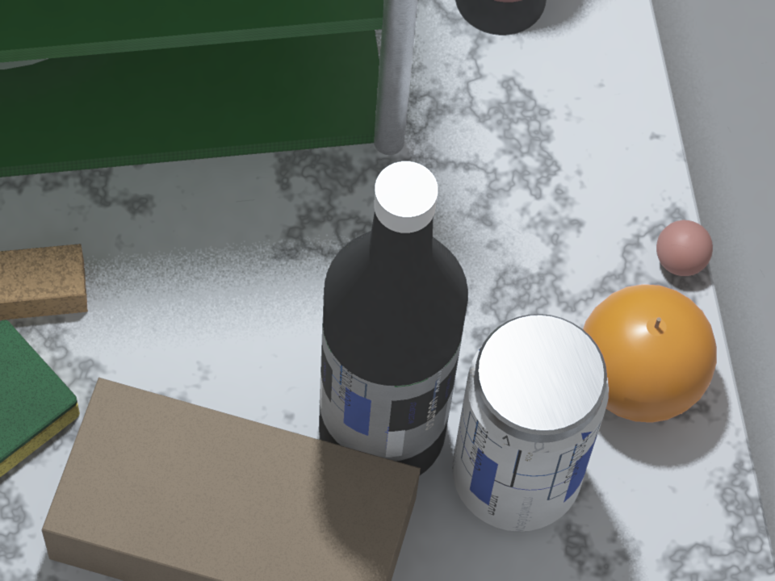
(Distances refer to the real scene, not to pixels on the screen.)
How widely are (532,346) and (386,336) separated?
0.315 ft

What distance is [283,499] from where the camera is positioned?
132.2 cm

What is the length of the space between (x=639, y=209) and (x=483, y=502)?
0.236 meters

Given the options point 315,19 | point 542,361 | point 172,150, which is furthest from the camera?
point 172,150

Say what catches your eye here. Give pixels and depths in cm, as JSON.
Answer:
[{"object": "ball", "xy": [684, 248], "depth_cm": 142.2}, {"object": "box", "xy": [221, 498], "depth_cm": 132.1}]

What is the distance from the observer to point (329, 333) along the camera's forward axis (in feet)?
4.065

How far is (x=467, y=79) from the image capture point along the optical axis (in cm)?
150.5

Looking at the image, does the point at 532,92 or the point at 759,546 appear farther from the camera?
the point at 532,92

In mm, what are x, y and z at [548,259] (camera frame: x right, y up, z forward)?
(99, 19, 1452)

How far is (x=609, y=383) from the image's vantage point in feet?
4.457

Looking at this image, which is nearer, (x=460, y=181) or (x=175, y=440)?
(x=175, y=440)

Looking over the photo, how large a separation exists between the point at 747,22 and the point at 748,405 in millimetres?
435

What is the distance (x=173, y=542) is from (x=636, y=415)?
0.917ft

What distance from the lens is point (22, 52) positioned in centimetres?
133.3

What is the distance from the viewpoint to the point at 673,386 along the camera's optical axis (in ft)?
4.433

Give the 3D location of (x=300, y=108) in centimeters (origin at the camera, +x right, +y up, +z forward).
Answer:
(-5.4, 11.4, 147.6)

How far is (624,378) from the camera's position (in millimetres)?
1351

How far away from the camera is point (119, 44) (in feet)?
4.394
